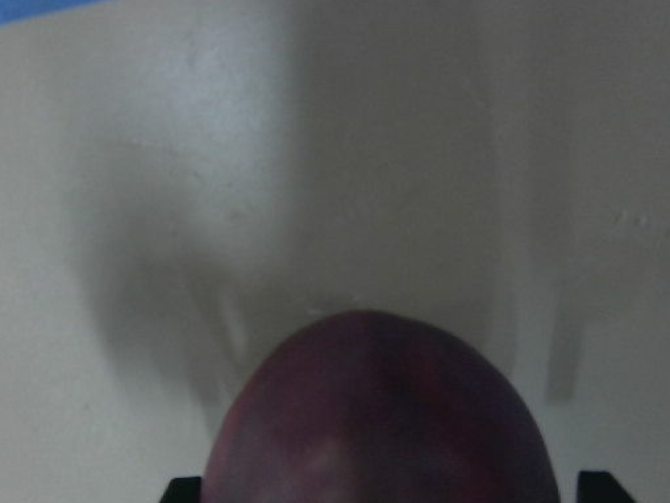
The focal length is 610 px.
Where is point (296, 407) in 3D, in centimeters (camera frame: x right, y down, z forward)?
(-0.8, 3.2, 12.5)

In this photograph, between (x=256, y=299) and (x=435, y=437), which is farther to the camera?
(x=256, y=299)

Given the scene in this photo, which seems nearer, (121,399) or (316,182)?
(316,182)

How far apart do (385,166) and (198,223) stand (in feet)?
0.141

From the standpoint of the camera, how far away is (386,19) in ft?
0.392

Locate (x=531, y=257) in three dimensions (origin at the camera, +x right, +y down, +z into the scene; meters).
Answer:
(0.045, 0.001, 0.139)

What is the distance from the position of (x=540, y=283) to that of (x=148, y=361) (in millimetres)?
96

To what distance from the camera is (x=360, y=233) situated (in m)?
0.137

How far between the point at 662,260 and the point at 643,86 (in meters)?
0.041

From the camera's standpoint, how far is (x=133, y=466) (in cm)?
16.3

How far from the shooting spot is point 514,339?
14.8 cm

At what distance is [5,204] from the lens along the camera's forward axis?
0.134 metres

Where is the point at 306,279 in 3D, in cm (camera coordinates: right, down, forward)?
(-0.7, 0.7, 14.1)

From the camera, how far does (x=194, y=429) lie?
15.8 centimetres

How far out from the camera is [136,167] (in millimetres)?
131

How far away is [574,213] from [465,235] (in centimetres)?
2.4

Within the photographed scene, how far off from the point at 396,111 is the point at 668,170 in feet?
0.198

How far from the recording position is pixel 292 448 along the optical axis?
0.394 ft

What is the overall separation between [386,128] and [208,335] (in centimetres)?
6.4

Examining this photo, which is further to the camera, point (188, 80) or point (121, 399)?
point (121, 399)

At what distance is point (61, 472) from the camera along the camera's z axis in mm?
163
